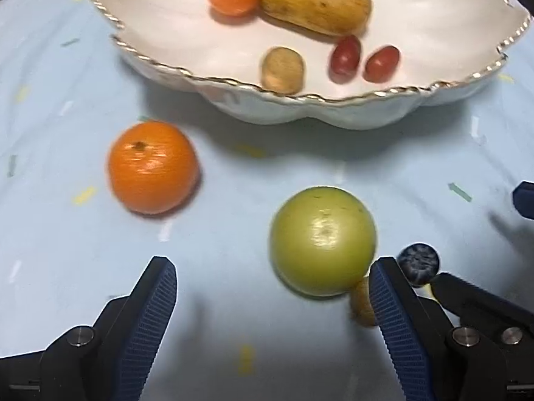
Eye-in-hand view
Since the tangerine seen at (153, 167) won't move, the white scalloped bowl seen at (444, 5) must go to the left in the image to meet it.
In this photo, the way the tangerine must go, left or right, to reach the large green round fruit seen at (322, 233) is right.
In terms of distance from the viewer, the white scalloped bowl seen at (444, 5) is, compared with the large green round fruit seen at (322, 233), farther.
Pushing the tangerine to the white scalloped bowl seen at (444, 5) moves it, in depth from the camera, farther
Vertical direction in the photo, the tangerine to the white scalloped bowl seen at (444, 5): up.
